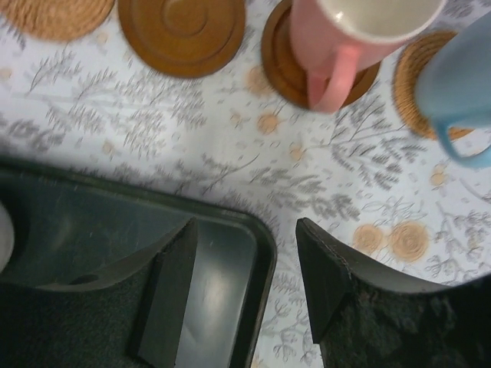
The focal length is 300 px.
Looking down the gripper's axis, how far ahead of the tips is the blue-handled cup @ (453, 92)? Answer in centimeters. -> 11.1 centimeters or so.
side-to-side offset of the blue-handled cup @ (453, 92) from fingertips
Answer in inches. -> 5.9 inches right or so.
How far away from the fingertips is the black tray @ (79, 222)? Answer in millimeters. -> Close to 191 millimeters.
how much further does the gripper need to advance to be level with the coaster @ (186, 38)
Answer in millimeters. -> Still 183 millimeters.
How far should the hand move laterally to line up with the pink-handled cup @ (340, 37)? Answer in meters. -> Maybe 0.053 meters right.
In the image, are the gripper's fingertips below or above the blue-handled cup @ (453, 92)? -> In the image, the gripper's fingertips are below the blue-handled cup @ (453, 92).
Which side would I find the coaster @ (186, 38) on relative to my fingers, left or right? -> That's left.
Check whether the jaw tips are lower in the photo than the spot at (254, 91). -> Yes.
